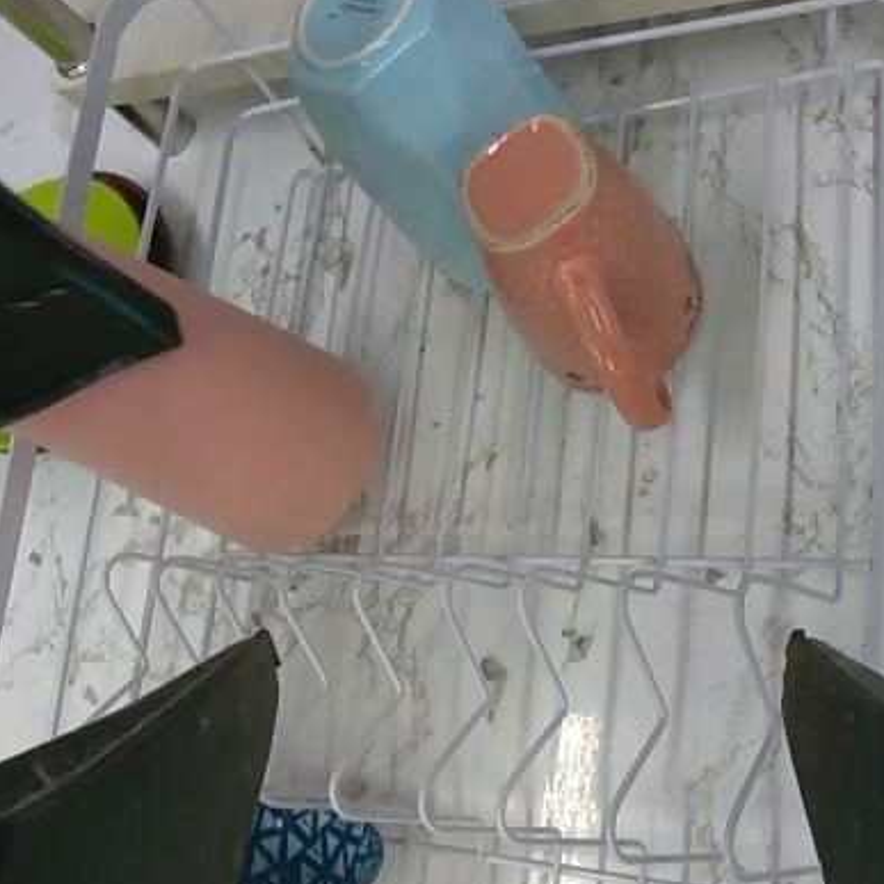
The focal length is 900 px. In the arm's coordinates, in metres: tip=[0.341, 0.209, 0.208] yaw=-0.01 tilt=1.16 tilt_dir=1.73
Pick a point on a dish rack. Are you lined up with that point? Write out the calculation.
Dish rack: pixel (853, 444)
Spot straight below the gripper: (725, 724)
Error right in the image ≈ 0.054 m
Error up in the image ≈ 0.100 m
Image right, in the arm's axes = (cos(yaw), sin(yaw)) = (cos(-0.01), sin(-0.01)) = (1.000, -0.010)
Image up, in the arm's axes = (-sin(yaw), cos(yaw)) = (0.010, 1.000)
Move = error right × image right + error up × image up = 0.054 × (1.000, -0.010) + 0.100 × (0.010, 1.000) = (0.055, 0.099) m
Target = tip + move = (0.341, 0.209) + (0.055, 0.099) = (0.396, 0.308) m
Distance to move = √(0.055² + 0.099²) = 0.113 m
Lined up (within 0.02 m)? 0.113 ≥ 0.02, so no
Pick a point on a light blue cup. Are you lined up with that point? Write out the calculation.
Light blue cup: pixel (412, 101)
Spot straight below the gripper: (725, 724)
Error right in the image ≈ -0.065 m
Error up in the image ≈ 0.187 m
Image right, in the arm's axes = (cos(yaw), sin(yaw)) = (cos(-0.01), sin(-0.01)) = (1.000, -0.010)
Image up, in the arm's axes = (-sin(yaw), cos(yaw)) = (0.010, 1.000)
Move = error right × image right + error up × image up = -0.065 × (1.000, -0.010) + 0.187 × (0.010, 1.000) = (-0.063, 0.188) m
Target = tip + move = (0.341, 0.209) + (-0.063, 0.188) = (0.278, 0.397) m
Distance to move = √((-0.063)² + 0.188²) = 0.198 m
Lined up (within 0.02 m)? 0.198 ≥ 0.02, so no
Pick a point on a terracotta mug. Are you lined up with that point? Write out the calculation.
Terracotta mug: pixel (579, 261)
Spot straight below the gripper: (725, 724)
Error right in the image ≈ -0.017 m
Error up in the image ≈ 0.130 m
Image right, in the arm's axes = (cos(yaw), sin(yaw)) = (cos(-0.01), sin(-0.01)) = (1.000, -0.010)
Image up, in the arm's axes = (-sin(yaw), cos(yaw)) = (0.010, 1.000)
Move = error right × image right + error up × image up = -0.017 × (1.000, -0.010) + 0.130 × (0.010, 1.000) = (-0.016, 0.130) m
Target = tip + move = (0.341, 0.209) + (-0.016, 0.130) = (0.325, 0.339) m
Distance to move = √((-0.016)² + 0.130²) = 0.131 m
Lined up (within 0.02 m)? 0.131 ≥ 0.02, so no
